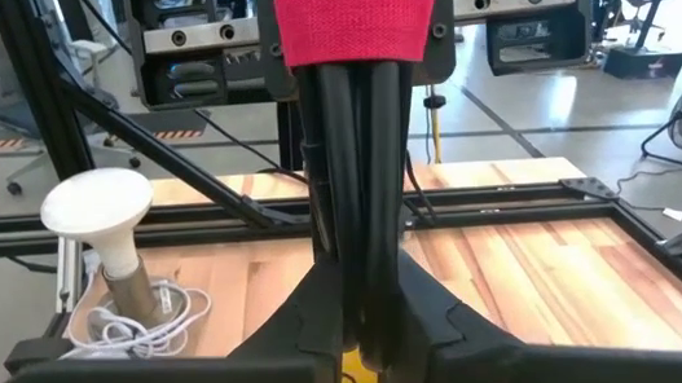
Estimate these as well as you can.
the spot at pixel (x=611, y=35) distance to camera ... 170.3 inches
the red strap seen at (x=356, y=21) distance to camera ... 3.1 inches
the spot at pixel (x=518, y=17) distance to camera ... 6.8 inches
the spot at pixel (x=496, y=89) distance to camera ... 145.1 inches
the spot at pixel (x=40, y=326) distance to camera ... 17.4 inches
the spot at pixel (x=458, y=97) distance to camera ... 139.4 inches
